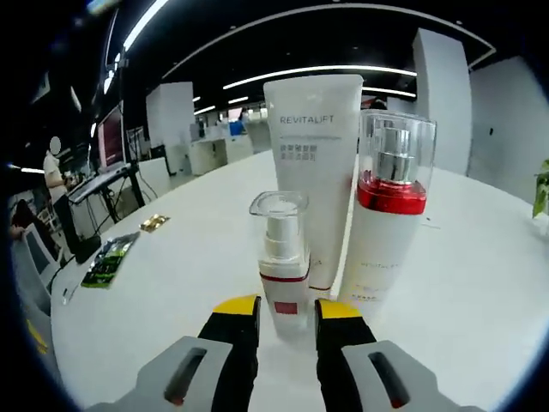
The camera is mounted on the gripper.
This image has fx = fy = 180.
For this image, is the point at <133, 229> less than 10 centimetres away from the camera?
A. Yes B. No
B.

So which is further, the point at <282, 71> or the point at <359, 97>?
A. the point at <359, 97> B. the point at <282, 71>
B.

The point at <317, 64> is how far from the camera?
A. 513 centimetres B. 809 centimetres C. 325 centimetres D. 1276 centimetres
C.

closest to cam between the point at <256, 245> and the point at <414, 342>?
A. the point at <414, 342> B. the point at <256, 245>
A.

